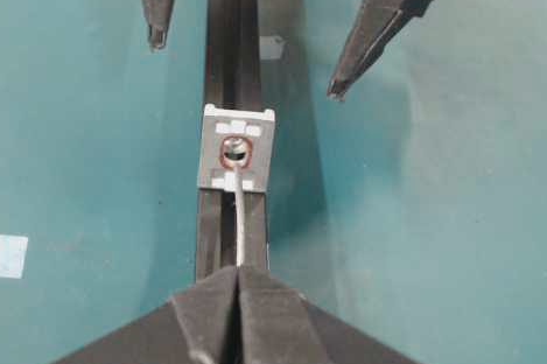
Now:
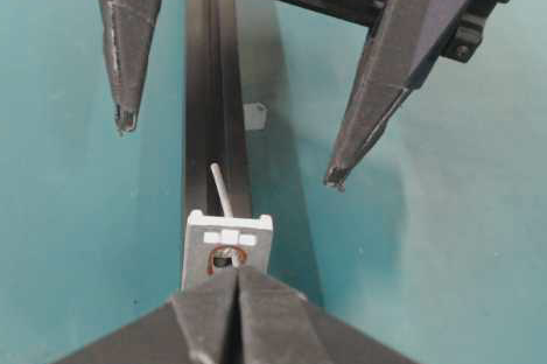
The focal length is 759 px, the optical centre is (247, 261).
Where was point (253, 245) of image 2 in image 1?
[258, 136]
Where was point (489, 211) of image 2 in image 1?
[486, 132]
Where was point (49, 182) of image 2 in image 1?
[85, 99]
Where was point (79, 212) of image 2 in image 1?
[112, 126]
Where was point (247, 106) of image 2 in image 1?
[265, 38]
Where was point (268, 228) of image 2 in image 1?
[271, 119]
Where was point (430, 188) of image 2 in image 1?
[433, 111]
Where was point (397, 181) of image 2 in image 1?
[402, 104]
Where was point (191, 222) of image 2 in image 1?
[205, 113]
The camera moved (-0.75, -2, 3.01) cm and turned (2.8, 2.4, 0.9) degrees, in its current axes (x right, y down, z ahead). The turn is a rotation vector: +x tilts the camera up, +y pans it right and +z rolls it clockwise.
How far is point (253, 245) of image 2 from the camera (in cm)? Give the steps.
Same point in image 1: (258, 136)
Lens distortion: small
Corrected for the turn = (258, 136) rotated by (-2.8, -2.4, -0.9) degrees = (225, 174)
Shift in y = 174 - 245 = -71 px
Pixels from centre = 174 - 261 = -87 px
Depth = (focal length · move down - pixels from centre · move ahead) / shift = (759 · (-2) - (-87) · 3.01) / (-71) = (-1518 - (-261.87)) / (-71) = -1256.13 / (-71) = 17.7 cm
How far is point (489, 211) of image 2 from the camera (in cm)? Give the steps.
Same point in image 1: (486, 132)
Lens distortion: small
Corrected for the turn = (486, 132) rotated by (-2.8, -2.4, -0.9) degrees = (448, 168)
Shift in y = 168 - 211 = -43 px
Pixels from centre = 168 - 261 = -93 px
Depth = (focal length · move down - pixels from centre · move ahead) / shift = (759 · (-2) - (-93) · 3.01) / (-43) = (-1518 - (-279.93)) / (-43) = -1238.07 / (-43) = 28.8 cm
